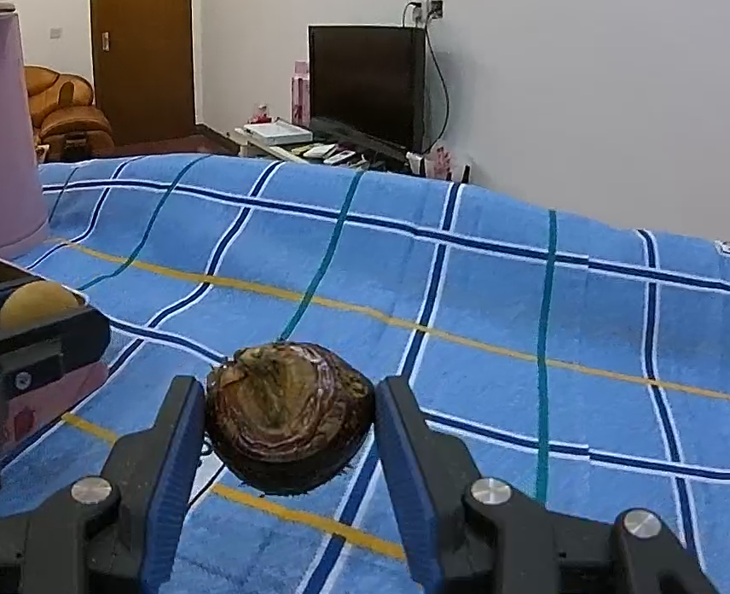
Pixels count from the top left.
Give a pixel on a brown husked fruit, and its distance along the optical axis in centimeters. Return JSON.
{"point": [291, 426], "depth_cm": 11.3}
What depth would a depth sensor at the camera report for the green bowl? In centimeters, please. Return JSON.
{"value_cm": null}
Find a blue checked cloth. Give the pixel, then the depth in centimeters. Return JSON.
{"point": [579, 334], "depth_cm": 32.3}
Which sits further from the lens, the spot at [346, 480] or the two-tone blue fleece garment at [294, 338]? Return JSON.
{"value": null}
